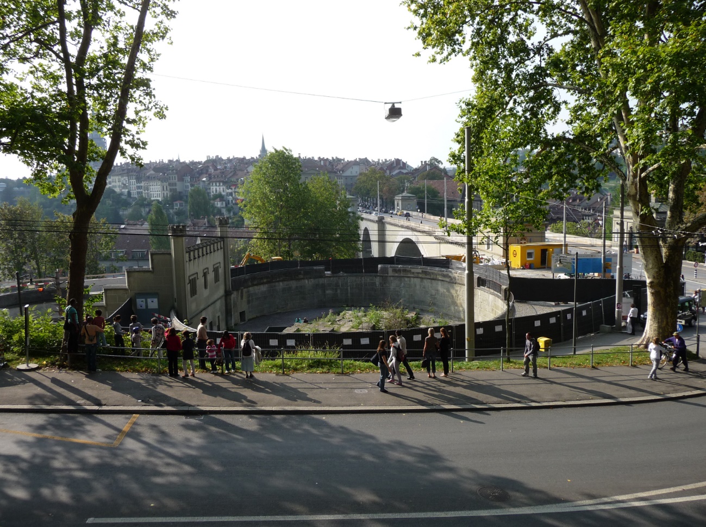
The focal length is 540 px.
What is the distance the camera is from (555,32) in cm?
1925

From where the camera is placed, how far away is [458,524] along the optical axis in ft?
24.7

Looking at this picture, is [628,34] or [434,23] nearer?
[628,34]

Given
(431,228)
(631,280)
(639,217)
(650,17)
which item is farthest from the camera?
(431,228)

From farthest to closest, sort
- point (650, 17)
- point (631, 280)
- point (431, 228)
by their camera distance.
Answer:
point (431, 228), point (631, 280), point (650, 17)

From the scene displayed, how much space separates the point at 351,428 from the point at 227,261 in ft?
96.3

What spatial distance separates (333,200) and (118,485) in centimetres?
6070

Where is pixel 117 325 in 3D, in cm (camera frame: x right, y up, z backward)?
(-731, -192, -1667)

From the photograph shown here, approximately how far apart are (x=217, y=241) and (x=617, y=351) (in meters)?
26.5

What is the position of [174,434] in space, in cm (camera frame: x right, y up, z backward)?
(-344, -329, -1034)

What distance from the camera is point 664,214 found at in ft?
209

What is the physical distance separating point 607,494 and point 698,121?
1277 cm

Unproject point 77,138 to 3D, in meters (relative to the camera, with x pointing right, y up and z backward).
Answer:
(-7.40, 3.37, -14.48)

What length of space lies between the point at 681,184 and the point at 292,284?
31941mm

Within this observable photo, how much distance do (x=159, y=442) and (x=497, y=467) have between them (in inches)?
241

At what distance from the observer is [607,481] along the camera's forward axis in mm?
8828

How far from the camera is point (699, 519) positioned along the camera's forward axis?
770 cm

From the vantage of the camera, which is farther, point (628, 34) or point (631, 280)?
point (631, 280)

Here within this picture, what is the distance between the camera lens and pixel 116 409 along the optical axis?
11367 millimetres

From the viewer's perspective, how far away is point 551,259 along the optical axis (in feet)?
140

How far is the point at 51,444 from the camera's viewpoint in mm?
9695

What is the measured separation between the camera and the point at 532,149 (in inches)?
733

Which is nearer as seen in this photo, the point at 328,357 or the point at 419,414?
the point at 419,414
